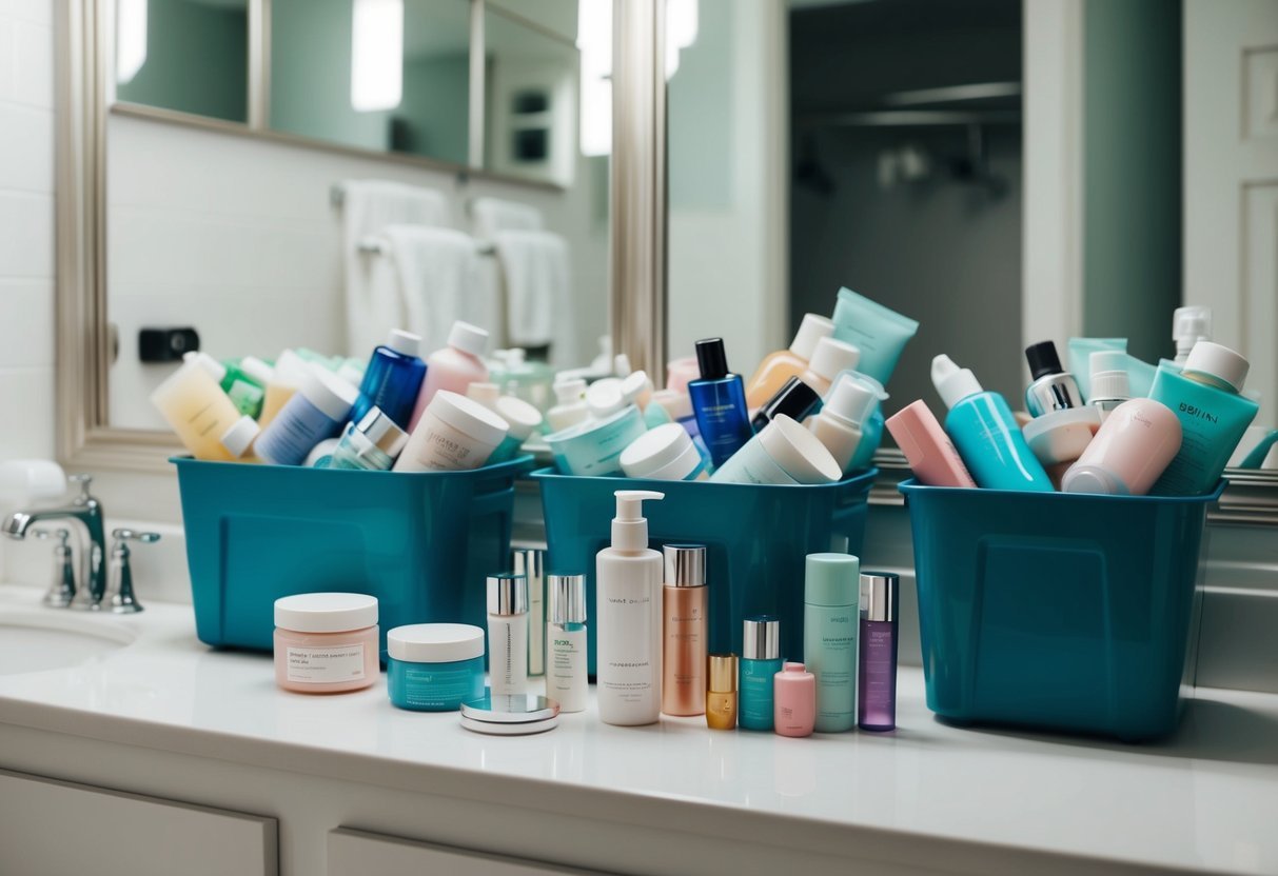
Query: How much distance separates the camera from the cylindrical container near <832, 636> (m)?
Result: 1.40
Query: At what distance from the camera does the purple bottle near <877, 652> appear (m)?
Result: 1.40
Query: For this image, determine the depth of the white pump bottle near <628, 618>. Use m.
Result: 1.41
